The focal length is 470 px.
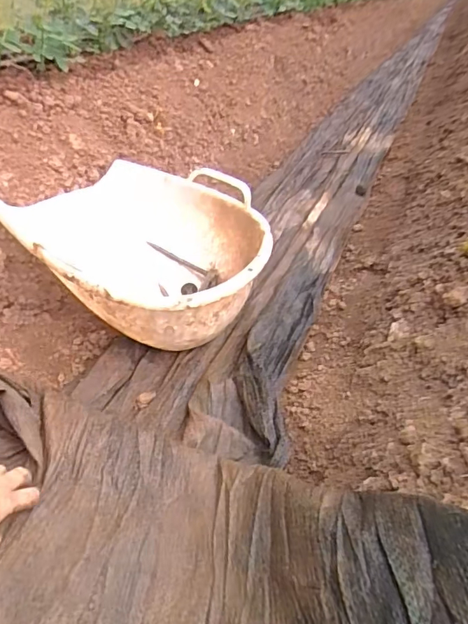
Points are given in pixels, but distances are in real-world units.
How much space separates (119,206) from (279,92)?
1.316m

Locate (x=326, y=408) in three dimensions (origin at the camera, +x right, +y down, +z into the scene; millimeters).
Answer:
(139, 144, 710)

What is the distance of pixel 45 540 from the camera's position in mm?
512

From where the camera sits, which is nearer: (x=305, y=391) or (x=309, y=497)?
(x=309, y=497)

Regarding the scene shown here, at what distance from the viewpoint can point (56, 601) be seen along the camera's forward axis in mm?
453

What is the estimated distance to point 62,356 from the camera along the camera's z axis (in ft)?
2.569

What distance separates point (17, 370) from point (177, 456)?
0.311 meters

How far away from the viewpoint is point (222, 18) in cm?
192.1

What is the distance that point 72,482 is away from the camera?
578 mm

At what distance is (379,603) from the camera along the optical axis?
1.130 feet

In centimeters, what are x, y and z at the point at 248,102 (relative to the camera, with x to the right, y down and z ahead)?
(5.3, -76.2, 174.8)

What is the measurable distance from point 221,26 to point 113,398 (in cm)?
175.6

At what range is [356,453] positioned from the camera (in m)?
0.599

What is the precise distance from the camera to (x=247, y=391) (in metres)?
0.695

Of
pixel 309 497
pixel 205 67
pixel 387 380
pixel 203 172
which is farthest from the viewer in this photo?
pixel 205 67

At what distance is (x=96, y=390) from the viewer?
0.713 metres

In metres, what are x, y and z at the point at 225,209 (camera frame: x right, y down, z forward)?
(-0.018, -0.206, 0.956)

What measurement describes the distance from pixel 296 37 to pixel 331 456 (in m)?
2.576

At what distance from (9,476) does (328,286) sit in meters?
0.723

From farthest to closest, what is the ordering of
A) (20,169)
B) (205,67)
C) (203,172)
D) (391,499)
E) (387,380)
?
1. (205,67)
2. (203,172)
3. (20,169)
4. (387,380)
5. (391,499)

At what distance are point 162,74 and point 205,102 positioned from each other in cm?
17.1

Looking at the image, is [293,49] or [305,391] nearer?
[305,391]
